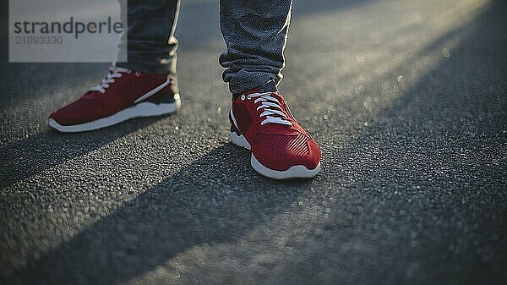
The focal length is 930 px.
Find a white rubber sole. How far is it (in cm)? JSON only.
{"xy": [121, 116], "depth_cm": 188.3}
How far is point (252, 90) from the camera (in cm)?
171.7
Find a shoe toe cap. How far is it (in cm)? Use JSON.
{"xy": [287, 151], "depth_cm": 160.5}
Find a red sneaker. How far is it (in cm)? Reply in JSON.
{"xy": [119, 101], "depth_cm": 187.9}
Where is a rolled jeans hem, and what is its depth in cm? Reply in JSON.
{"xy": [150, 66], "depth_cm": 190.8}
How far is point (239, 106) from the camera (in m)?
1.730
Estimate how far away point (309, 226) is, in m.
1.463
